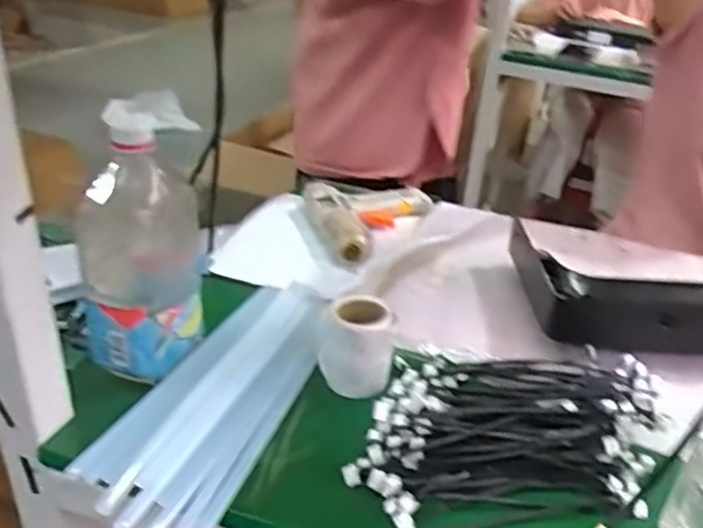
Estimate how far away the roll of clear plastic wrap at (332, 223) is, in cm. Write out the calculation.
Endpoints: (309, 182), (362, 261)
True size ≈ 12.2 cm
Apparent size = √((362 − 309)² + (261 − 182)²) = 95 px
Focal length ≈ 680 px
Depth = focal length × true size ÷ apparent size = 680 × 12.2 ÷ 95 = 87.3 cm
